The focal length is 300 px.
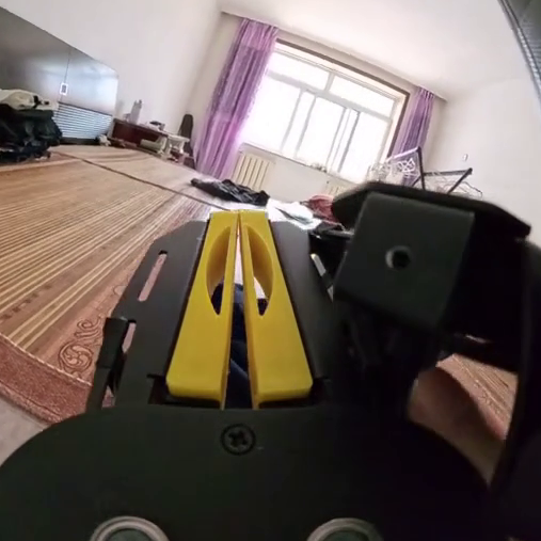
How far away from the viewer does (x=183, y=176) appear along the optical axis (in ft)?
7.04

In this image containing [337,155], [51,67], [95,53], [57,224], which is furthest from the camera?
[337,155]

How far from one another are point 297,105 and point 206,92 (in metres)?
1.86

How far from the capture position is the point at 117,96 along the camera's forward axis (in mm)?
2736

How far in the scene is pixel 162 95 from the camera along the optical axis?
3.91 meters

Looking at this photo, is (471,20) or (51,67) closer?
(51,67)

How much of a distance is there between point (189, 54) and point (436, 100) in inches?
201.42

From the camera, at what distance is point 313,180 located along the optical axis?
19.001 feet

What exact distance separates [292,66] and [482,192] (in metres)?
4.28

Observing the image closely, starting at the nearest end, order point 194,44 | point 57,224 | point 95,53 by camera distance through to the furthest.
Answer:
1. point 57,224
2. point 95,53
3. point 194,44

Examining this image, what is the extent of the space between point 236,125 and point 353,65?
2738mm

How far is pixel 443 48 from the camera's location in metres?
3.45

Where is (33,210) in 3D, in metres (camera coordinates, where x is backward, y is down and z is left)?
(-0.707, -0.149, 0.701)

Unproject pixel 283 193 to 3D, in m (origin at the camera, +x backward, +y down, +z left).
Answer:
(-5.774, -1.493, -0.266)

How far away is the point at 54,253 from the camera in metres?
0.59

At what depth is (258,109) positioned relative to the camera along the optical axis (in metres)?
5.42

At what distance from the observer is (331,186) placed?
577.6cm

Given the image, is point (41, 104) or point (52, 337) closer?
point (52, 337)

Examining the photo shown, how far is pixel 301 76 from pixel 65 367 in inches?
252.32

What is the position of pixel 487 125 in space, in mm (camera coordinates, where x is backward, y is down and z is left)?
(-3876, -2141, -3650)

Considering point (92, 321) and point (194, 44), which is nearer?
point (92, 321)

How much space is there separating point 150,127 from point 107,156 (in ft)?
4.74

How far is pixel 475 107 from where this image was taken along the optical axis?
13.645 feet
